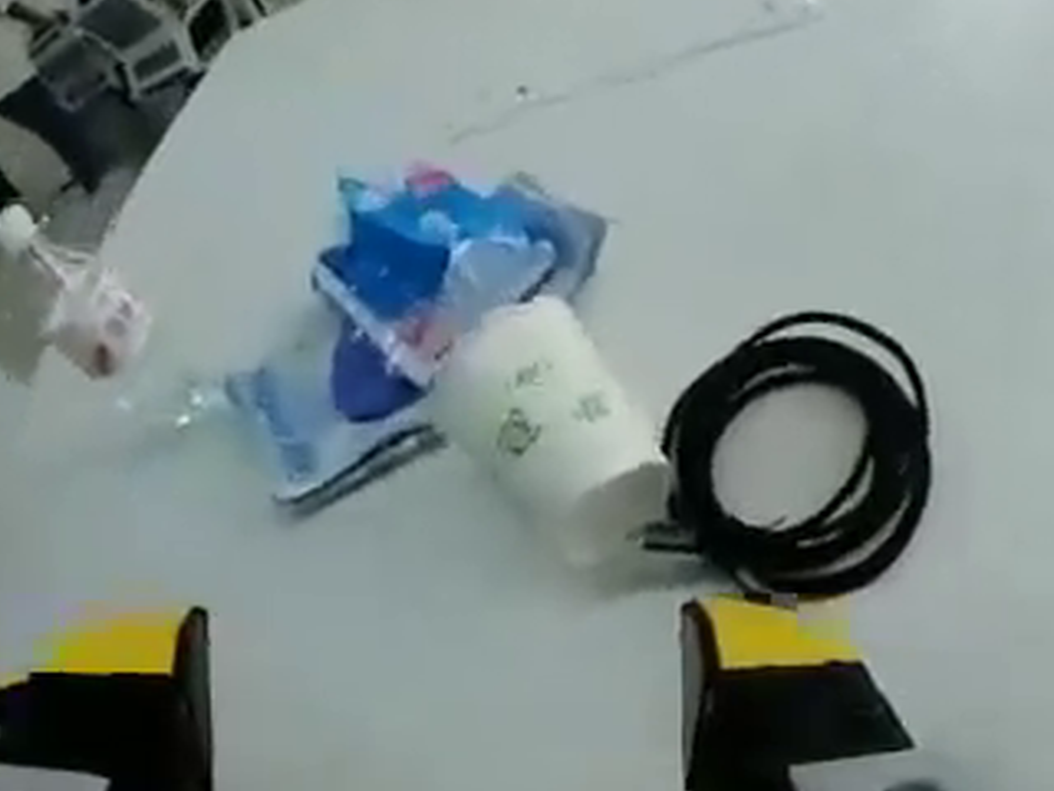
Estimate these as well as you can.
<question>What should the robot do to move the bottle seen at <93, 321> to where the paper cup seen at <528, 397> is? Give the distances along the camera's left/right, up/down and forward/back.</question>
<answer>Right 0.228 m; down 0.026 m; back 0.121 m</answer>
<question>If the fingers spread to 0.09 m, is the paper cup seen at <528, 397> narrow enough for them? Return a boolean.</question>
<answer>True</answer>
